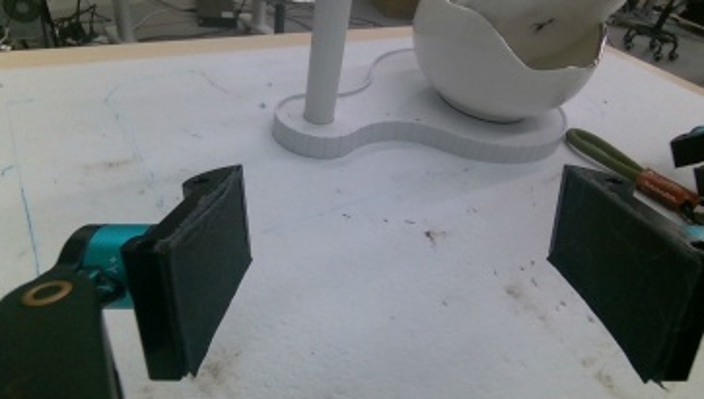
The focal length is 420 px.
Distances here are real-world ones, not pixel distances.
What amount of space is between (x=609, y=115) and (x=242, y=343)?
0.409 meters

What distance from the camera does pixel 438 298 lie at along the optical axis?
0.659ft

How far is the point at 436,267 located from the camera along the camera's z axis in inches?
8.48

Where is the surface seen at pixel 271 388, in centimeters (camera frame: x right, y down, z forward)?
(-2.9, 6.9, 15.7)

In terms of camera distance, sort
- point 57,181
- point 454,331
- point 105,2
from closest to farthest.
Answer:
point 454,331 → point 57,181 → point 105,2

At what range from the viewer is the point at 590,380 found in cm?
18.1

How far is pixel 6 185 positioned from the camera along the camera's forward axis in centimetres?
21.0

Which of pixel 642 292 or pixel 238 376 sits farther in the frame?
pixel 238 376

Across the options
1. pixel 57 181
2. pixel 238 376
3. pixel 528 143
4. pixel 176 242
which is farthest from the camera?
pixel 528 143

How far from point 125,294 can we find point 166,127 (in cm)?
21.7

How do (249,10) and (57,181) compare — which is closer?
(57,181)

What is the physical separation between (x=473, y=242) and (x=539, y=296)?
4.3cm

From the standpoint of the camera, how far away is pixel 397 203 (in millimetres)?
250

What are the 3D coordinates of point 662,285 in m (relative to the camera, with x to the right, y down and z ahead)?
(0.052, 0.014, 0.069)

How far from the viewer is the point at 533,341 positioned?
0.191m

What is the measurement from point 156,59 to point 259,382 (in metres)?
0.278

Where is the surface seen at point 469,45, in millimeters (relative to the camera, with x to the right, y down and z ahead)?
(76, -99, 266)

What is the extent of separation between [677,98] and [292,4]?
2.723 ft

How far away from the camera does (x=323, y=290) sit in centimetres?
19.3

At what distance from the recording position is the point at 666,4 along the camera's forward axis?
10.077 ft

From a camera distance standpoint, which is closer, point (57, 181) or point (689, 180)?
point (57, 181)

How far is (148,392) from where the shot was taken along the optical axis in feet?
0.491

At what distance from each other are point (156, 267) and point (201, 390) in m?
0.105
